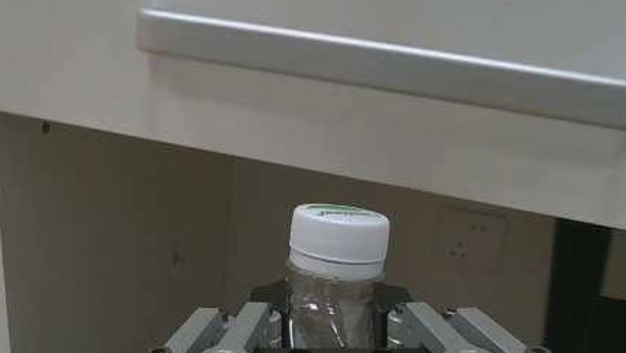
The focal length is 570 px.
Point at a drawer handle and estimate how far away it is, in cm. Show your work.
Location: (393, 68)
Edges: (393, 91), (399, 45)
Size in pixels = sqrt((399 - 393)**2 + (91 - 45)**2) = 46 px
Physical size ~ 2.0 cm
Depth = focal length * physical size / size in pixels = 570 * 2.0 / 46 = 24.8 cm
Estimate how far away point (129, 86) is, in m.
0.285
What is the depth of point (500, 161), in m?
0.255
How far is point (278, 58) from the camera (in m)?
0.255
